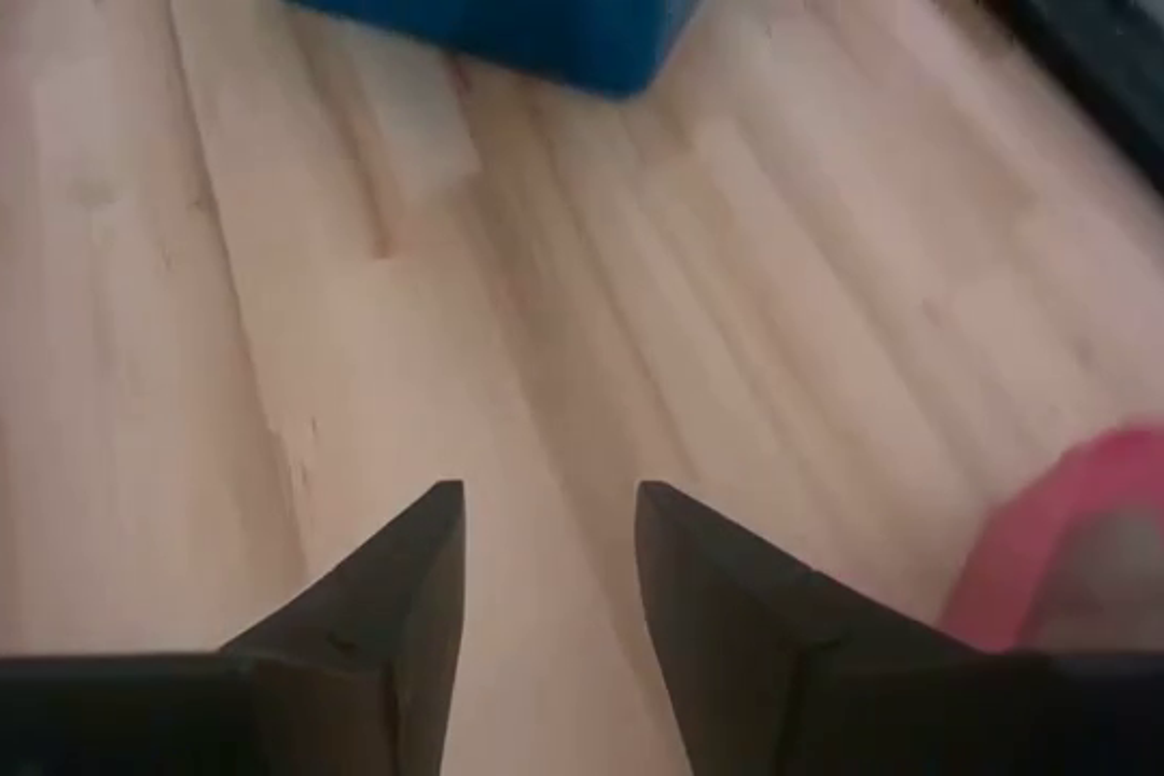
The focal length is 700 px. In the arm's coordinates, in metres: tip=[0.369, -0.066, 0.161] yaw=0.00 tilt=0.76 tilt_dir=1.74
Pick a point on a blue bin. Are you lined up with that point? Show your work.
Blue bin: at (593, 44)
Going straight down, the gripper lands at: (591, 610)
Offset right in the picture ≈ 0.015 m
Offset up in the picture ≈ 0.239 m
Picture right, in the arm's axes = (cos(yaw), sin(yaw)) = (cos(0.00), sin(0.00)) = (1.000, 0.000)
Picture up, in the arm's axes = (-sin(yaw), cos(yaw)) = (0.000, 1.000)
Move = offset right × picture right + offset up × picture up = 0.015 × (1.000, 0.000) + 0.239 × (0.000, 1.000) = (0.015, 0.239) m
New position = tip + move = (0.369, -0.066) + (0.015, 0.239) = (0.384, 0.173) m
Length of the move = √(0.015² + 0.239²) = 0.239 m
Lined up (within 0.02 m)? 0.239 ≥ 0.02, so no
